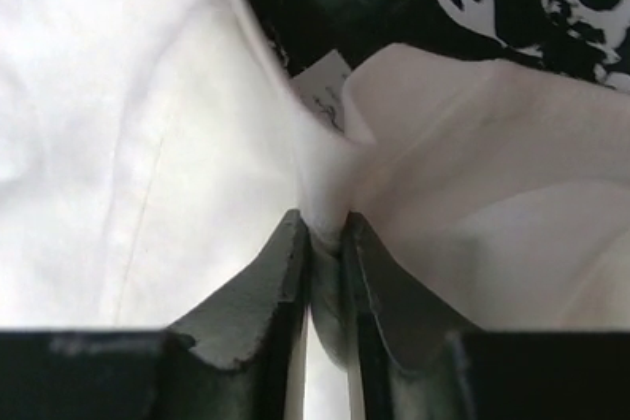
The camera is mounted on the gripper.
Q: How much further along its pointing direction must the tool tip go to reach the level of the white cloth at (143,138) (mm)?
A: Estimated 44 millimeters.
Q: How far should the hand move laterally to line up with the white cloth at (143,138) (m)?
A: 0.056 meters left, approximately.
